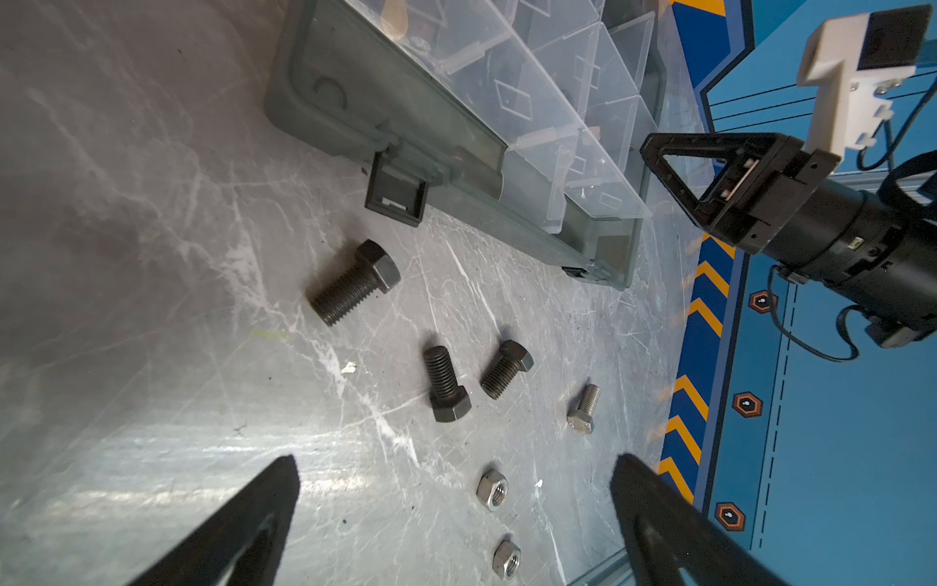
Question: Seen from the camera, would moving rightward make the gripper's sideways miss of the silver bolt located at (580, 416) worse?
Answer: no

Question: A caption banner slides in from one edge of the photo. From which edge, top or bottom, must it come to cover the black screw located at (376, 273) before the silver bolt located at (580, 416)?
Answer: top

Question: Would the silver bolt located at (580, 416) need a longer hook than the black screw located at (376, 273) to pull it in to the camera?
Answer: yes

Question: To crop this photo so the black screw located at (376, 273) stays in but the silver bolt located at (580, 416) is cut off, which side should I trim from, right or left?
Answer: right

